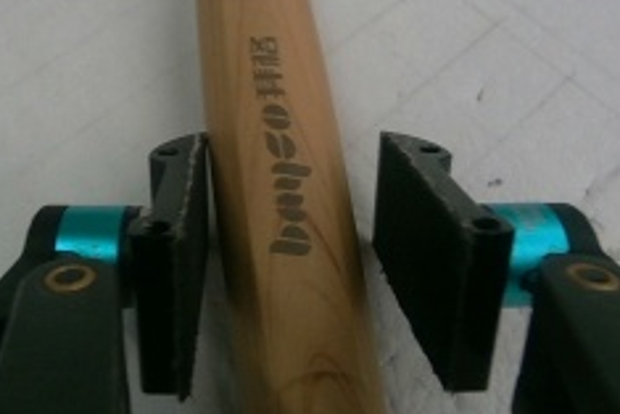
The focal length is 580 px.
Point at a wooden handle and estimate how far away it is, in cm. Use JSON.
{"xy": [310, 381], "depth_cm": 7.4}
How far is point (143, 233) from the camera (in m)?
0.067
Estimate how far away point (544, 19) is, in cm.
13.4
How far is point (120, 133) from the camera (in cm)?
12.1
